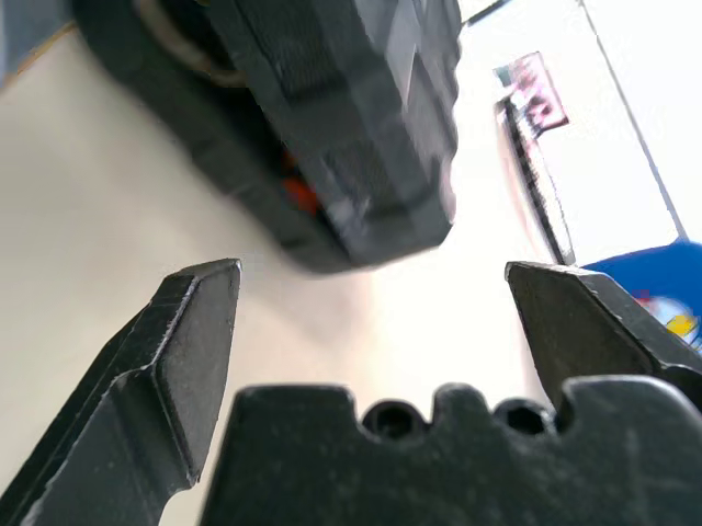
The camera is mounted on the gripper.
Tell me the distance from the viewpoint to the spot at [180, 306]. [inches]
2.7 in.
quick q: the spot at [269, 186] farther from cam than the spot at [223, 370]?
Yes.
Compared to the spot at [678, 450], how much farther from the lens is the spot at [546, 299]? [inches]
1.7 in.
